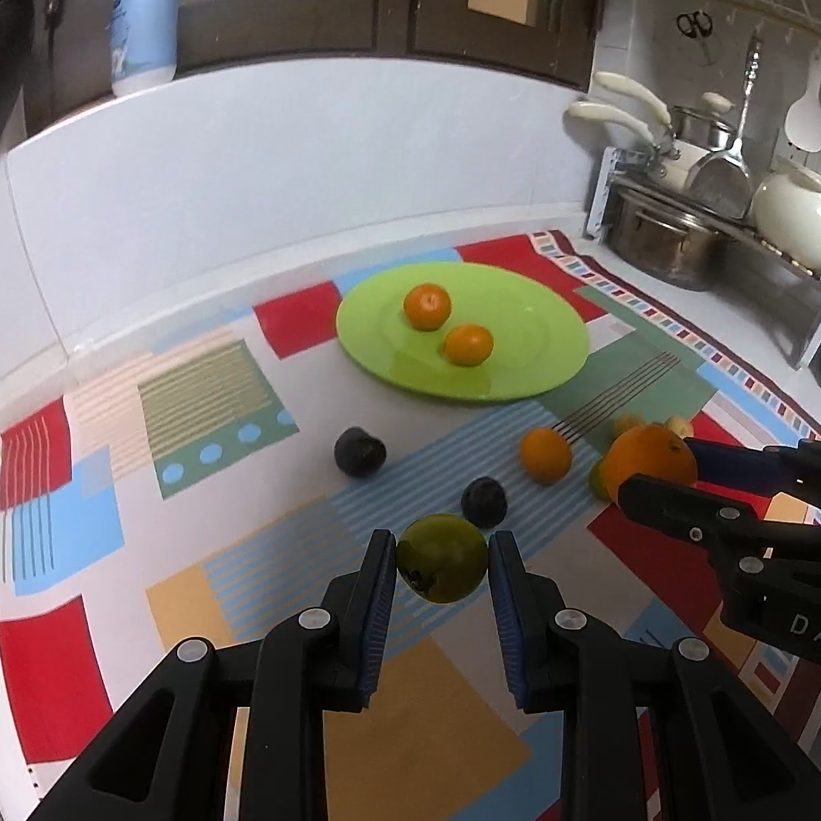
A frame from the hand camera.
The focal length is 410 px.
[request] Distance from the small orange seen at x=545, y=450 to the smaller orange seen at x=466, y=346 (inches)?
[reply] 4.2 inches
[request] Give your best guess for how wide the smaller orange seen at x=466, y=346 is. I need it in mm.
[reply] 38 millimetres
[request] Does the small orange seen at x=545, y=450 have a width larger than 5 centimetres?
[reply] no
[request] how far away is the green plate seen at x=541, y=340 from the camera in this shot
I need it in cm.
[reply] 34.7 centimetres
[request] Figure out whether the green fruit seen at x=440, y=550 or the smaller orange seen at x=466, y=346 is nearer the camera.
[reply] the green fruit
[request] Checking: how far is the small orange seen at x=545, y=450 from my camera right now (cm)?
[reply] 23.8 centimetres
